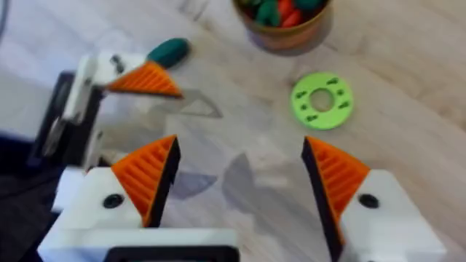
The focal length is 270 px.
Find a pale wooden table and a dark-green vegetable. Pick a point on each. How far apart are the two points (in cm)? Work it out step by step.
Pale wooden table: at (429, 94), depth ≈ 39.4 cm
Dark-green vegetable: at (169, 50), depth ≈ 43.0 cm
Offset across the image ≈ 40.2 cm
Depth offset = 43.0 - 39.4 = 3.6 cm
Distance = √(offset across the image² + depth offset²) = √(40.2² + 3.6²) = 40.4 cm
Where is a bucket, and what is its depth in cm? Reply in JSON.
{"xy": [283, 26], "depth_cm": 37.0}
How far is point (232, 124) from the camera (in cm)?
43.2
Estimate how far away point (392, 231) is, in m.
0.105
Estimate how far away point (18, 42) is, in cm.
51.2
